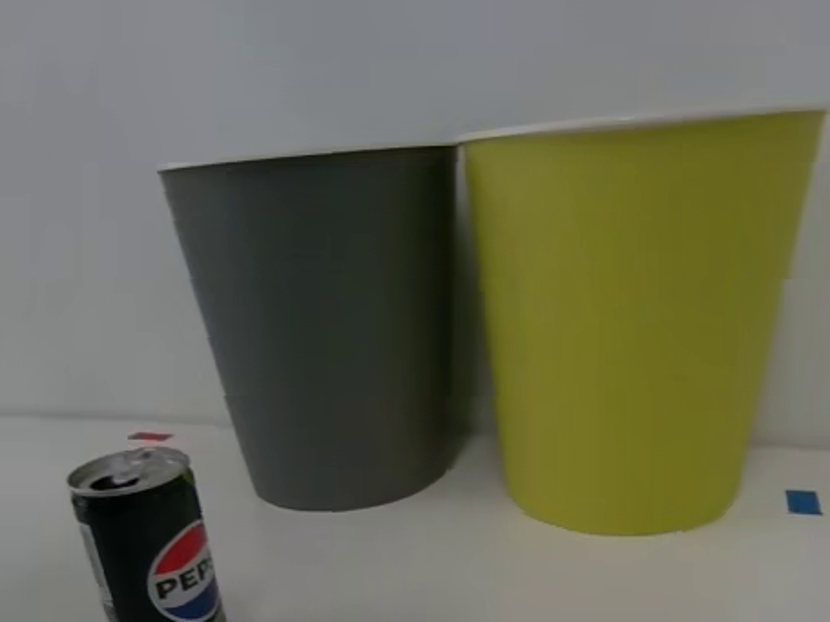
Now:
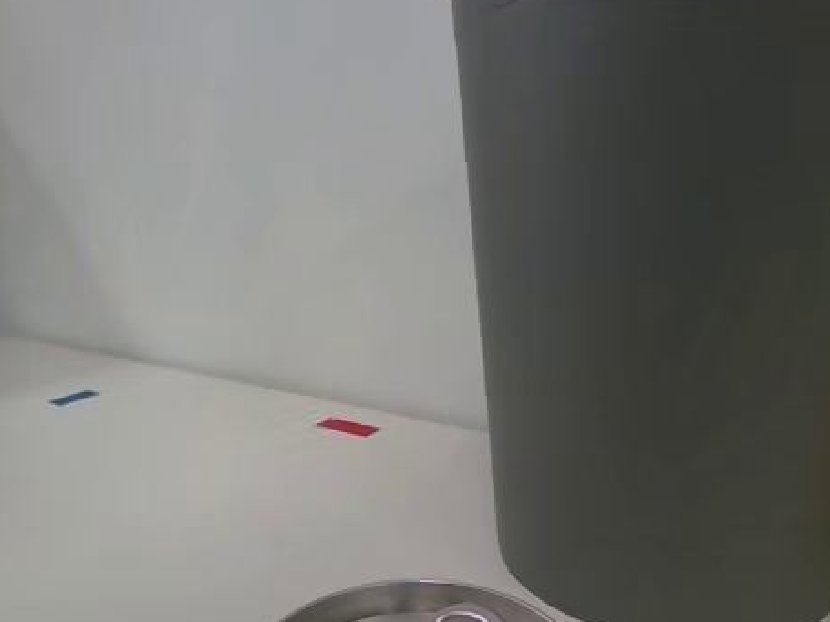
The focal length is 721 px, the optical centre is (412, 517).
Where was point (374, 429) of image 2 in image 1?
[169, 435]
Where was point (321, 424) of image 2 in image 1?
[132, 436]
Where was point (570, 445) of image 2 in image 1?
[266, 412]
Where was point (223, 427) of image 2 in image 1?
[55, 448]
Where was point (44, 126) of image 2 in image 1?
out of view
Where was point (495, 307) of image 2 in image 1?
[217, 342]
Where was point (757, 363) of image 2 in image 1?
[341, 357]
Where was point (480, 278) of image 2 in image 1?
[208, 327]
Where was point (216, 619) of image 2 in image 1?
[76, 544]
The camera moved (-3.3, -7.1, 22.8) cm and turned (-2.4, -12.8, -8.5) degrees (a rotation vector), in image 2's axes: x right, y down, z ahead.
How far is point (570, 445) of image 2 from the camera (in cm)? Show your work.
Same point in image 1: (266, 412)
Lens distortion: small
Without the rotation = (266, 412) rotated by (2.4, 12.8, 8.5) degrees = (447, 375)
Disparity in x = 447 - 570 = -123 px
Pixels from centre = 447 - 412 = 35 px
Depth = (focal length * move right - pixels from centre * move ahead) / disparity = (721 * (-3.3) - 35 * 22.8) / (-123) = (-2379.3 - 798) / (-123) = -3177.3 / (-123) = 25.8 cm
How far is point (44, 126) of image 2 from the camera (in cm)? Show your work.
Same point in image 1: out of view, so can't triangulate
Depth: about 63.1 cm
